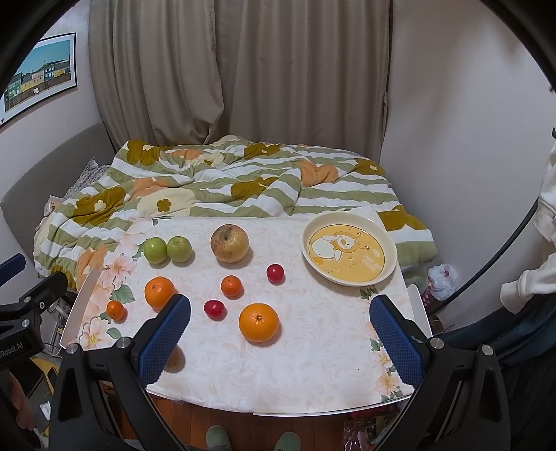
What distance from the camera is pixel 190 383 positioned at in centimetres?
23.6

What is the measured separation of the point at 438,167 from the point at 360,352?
2.979ft

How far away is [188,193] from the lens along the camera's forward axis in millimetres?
854

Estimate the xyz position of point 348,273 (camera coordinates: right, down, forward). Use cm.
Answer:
(13.2, 6.8, 38.2)

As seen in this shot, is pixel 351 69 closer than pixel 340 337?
No

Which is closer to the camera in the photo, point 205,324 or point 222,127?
point 205,324

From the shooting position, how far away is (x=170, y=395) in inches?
8.42

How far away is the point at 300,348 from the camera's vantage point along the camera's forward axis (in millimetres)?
288

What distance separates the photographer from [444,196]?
0.719 m

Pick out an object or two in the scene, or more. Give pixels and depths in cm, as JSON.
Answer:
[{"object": "mandarin", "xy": [231, 286], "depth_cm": 33.8}, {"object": "empty yellow plate", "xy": [349, 248], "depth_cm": 42.7}, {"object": "green-striped floral duvet", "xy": [222, 184], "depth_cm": 91.9}]

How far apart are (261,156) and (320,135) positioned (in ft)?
1.787

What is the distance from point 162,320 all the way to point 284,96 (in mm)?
1513

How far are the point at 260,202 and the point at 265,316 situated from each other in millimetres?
520

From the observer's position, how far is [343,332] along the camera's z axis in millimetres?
304

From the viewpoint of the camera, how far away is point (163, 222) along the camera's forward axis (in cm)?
49.4

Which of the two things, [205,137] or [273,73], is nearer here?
[273,73]

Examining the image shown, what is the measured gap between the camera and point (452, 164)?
632mm

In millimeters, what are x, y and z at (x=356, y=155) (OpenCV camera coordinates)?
(507, -527, 1246)
